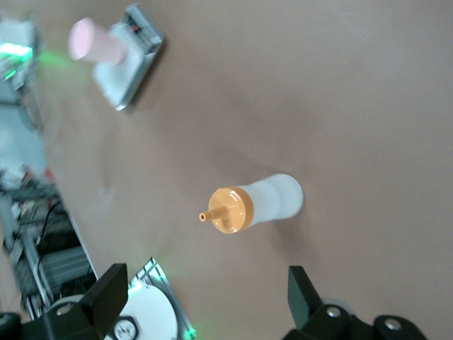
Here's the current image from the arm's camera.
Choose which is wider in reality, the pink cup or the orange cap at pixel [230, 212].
pink cup
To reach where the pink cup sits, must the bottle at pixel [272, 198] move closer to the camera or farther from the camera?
farther
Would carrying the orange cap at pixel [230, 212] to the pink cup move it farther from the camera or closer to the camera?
farther
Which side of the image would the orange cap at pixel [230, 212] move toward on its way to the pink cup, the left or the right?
left
